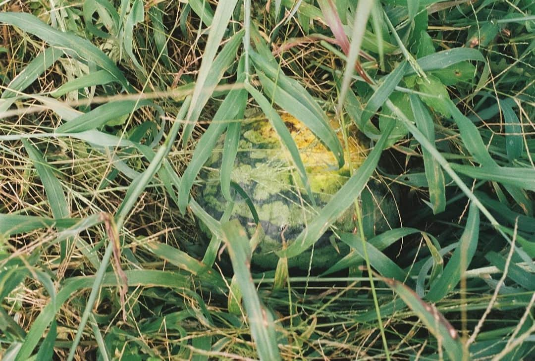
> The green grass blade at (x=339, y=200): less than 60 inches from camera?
yes
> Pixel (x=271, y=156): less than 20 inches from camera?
no
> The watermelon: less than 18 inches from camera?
no
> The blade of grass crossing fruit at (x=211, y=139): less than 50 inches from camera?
yes
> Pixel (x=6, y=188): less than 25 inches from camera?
no
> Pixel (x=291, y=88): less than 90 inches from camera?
yes
